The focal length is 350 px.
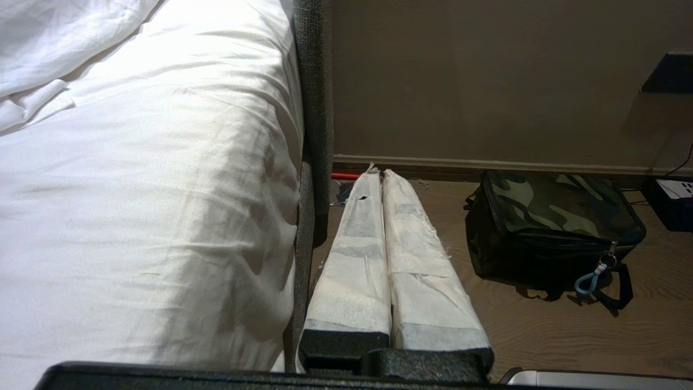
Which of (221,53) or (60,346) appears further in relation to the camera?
(221,53)

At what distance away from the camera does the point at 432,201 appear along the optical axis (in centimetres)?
99.9

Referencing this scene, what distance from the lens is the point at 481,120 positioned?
90.5cm

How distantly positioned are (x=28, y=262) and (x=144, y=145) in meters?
0.105

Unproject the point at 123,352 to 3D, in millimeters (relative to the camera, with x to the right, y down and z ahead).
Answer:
(-110, 75, 173)

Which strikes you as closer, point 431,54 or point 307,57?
point 307,57

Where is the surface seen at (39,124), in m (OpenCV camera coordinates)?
(-0.238, -0.059, 0.270)

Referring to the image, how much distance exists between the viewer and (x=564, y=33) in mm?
733

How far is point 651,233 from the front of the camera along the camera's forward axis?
0.937 meters

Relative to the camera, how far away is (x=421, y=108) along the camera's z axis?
34.85 inches

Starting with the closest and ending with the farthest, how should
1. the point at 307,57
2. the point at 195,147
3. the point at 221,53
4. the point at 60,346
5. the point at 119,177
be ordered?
the point at 60,346 → the point at 119,177 → the point at 195,147 → the point at 221,53 → the point at 307,57

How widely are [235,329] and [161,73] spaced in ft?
0.803

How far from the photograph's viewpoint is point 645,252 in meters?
0.898

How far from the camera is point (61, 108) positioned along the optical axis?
28.9cm

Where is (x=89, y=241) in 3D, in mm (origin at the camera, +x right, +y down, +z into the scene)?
(-150, 24, 204)

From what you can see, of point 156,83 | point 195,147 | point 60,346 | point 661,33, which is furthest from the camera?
point 661,33

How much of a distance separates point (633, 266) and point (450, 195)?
47.6cm

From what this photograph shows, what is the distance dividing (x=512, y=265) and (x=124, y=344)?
0.781m

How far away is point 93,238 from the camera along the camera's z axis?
0.675 feet

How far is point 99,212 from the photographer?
21.8cm

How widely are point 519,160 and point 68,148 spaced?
102.2 centimetres

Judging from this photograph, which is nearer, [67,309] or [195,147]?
[67,309]

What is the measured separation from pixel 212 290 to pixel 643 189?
125.6cm
